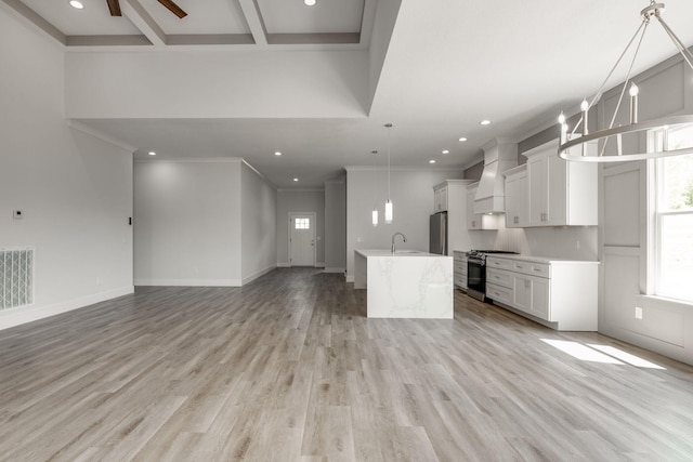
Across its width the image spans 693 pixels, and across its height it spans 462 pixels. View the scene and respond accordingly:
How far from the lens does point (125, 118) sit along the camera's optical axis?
5.16 m

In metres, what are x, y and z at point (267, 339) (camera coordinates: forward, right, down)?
(3.89, -0.89, 1.22)

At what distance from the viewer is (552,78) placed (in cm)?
385

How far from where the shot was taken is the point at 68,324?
4.56 metres

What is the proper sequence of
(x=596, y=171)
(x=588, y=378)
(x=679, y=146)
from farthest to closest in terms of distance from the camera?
(x=596, y=171), (x=679, y=146), (x=588, y=378)

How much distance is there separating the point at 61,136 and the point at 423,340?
593 cm

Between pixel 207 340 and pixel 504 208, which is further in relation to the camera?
pixel 504 208

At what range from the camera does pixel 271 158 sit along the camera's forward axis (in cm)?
791

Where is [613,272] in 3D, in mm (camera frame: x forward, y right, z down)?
(4094, 3166, 488)

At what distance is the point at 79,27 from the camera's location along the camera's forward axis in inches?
188

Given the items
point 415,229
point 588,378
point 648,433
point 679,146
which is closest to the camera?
point 648,433

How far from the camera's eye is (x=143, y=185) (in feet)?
26.6

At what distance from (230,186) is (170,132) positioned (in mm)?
2243

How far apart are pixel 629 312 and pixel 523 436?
2831 mm

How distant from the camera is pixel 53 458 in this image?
1.79 metres

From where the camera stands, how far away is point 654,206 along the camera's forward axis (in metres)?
3.61

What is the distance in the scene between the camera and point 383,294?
5.01 m

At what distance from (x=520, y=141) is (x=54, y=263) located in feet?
25.6

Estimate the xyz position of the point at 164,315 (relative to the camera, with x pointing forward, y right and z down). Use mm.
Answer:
(5059, -2675, 1238)

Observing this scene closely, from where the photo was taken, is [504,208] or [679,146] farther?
[504,208]

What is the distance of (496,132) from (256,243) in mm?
6531

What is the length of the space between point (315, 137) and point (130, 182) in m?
3.90

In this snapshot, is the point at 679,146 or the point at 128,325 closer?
the point at 679,146
